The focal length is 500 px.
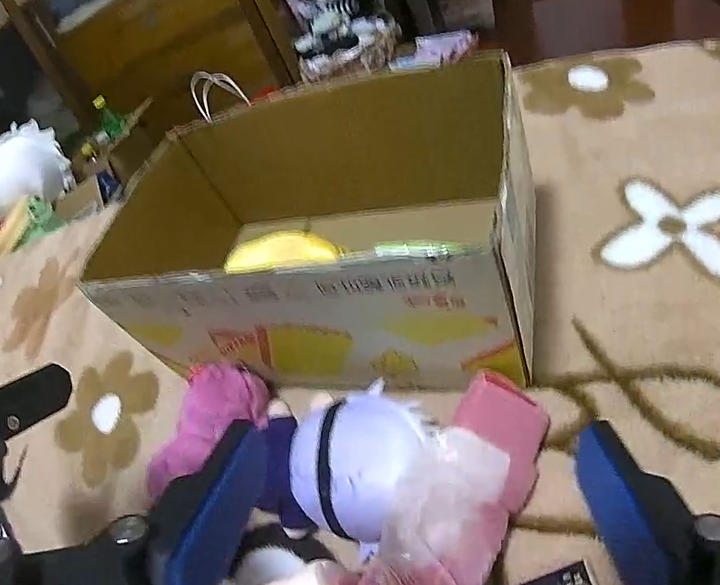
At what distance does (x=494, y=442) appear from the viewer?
0.667ft

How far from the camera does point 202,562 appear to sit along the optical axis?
7.7 centimetres

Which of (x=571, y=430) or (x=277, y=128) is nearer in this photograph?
(x=571, y=430)

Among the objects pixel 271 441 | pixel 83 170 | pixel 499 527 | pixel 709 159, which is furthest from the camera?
pixel 83 170

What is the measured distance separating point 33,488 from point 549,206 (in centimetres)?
45.4

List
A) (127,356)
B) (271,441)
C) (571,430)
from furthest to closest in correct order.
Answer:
(127,356) → (271,441) → (571,430)

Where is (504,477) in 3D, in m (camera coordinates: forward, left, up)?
(0.195, -0.059, -0.078)

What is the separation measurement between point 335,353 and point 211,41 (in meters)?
1.382

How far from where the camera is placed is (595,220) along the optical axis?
28.2cm

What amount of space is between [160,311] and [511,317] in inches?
6.94

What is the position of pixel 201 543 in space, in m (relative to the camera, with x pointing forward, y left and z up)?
(0.078, 0.029, -0.044)

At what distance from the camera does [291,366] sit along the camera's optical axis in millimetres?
273

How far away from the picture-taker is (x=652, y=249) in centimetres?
25.2

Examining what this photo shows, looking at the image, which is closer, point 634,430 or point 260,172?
point 634,430

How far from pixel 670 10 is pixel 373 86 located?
168.0 centimetres

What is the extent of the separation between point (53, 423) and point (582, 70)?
1.809 feet

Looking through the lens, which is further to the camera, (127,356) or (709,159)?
(127,356)

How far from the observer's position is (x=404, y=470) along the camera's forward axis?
202mm

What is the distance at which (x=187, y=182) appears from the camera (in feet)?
1.155

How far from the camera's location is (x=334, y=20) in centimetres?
119.2

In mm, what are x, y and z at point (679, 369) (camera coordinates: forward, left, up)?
(205, -153, -38)

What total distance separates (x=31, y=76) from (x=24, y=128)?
28.03 inches

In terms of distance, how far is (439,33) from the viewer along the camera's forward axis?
4.143 ft
